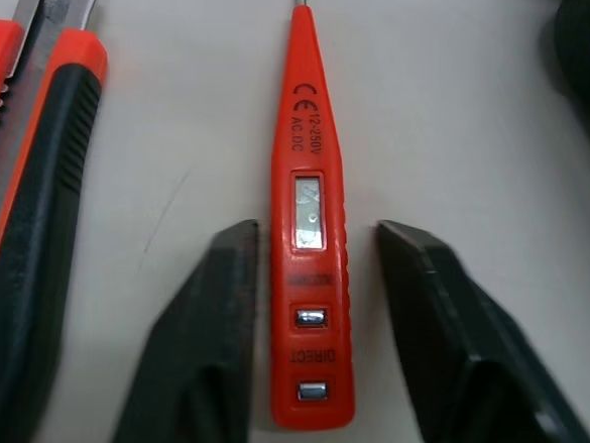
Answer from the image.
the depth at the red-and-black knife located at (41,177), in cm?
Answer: 9.0 cm
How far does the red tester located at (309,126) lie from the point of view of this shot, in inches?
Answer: 4.0 in
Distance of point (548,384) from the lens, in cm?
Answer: 5.7 cm
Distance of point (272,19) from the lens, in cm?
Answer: 12.2 cm
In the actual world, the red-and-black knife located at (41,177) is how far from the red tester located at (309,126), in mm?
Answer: 64 mm
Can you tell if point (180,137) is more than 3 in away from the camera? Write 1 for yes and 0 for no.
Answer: 1
